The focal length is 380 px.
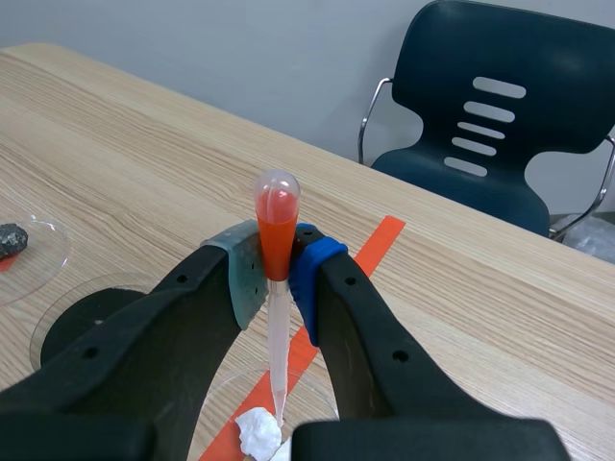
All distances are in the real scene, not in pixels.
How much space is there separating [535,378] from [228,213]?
10.65 inches

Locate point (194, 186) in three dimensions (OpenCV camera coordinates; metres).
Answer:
(-0.116, -0.041, 0.367)

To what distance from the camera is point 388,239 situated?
33.4 centimetres

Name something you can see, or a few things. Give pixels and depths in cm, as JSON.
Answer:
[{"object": "white mineral", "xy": [257, 434], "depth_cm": 19.9}]

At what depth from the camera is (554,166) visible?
3.706 feet

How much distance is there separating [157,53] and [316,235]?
2.994 feet

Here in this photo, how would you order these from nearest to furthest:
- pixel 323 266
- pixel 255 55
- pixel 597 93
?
pixel 323 266 < pixel 597 93 < pixel 255 55

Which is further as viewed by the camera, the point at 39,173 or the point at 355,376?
the point at 39,173

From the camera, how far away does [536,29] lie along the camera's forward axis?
0.72 m

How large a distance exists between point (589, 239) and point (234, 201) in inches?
54.23

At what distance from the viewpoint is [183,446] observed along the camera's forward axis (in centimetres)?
8.0

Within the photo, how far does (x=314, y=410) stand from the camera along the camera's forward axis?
0.22 meters

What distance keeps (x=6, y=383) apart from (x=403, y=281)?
271 millimetres

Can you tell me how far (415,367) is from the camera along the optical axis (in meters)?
0.06

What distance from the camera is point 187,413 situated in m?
0.08

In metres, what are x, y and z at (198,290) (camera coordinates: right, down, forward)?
(-0.025, 0.013, 0.082)

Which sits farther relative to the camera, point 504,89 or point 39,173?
point 504,89

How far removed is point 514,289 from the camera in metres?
0.30
